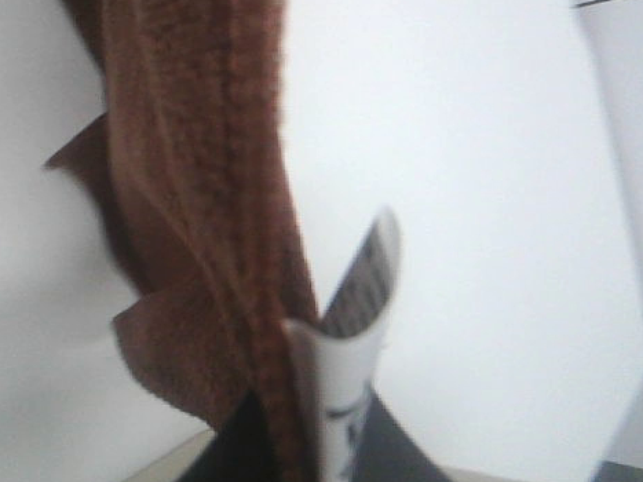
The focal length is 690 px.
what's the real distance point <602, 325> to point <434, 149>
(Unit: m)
My estimate is 0.281 metres.

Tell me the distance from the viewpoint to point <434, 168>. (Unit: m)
Around 0.473 metres.

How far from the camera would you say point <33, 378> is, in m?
Close to 0.265 metres.

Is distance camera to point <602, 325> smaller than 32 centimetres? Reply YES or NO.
NO

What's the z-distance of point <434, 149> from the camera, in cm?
It's 47.2 centimetres away.

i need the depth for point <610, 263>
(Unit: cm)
Roughly 64.2 centimetres.

